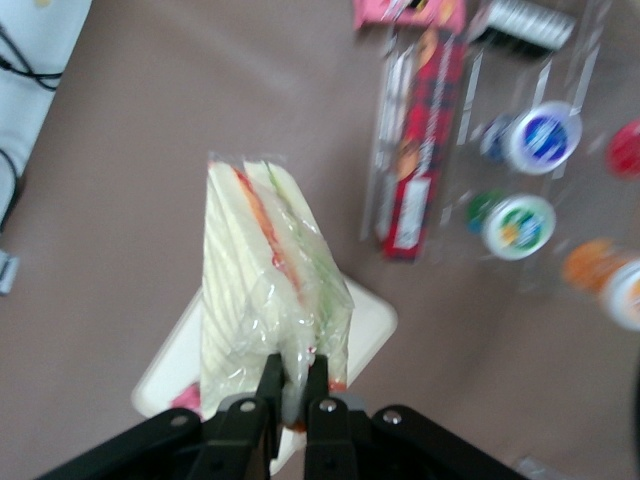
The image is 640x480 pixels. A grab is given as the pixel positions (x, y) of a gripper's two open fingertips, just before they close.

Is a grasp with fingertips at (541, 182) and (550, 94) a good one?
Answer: Yes

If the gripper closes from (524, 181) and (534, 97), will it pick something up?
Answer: Yes

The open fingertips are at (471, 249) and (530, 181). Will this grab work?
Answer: Yes

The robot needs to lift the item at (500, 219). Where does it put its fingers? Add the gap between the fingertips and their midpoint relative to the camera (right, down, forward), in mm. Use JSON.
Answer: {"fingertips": [[487, 257], [531, 185]], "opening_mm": 81, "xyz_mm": [182, -18, 379]}

